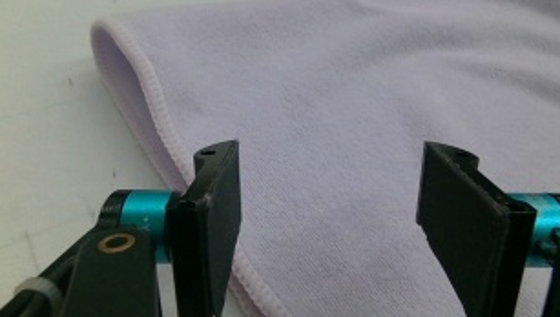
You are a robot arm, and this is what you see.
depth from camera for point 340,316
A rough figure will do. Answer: I'd say 13 cm.
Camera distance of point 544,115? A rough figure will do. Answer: I'd say 23 cm.
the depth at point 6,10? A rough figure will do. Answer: 20 cm.
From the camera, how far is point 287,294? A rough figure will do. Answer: About 13 cm.
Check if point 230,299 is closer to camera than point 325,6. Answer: Yes.
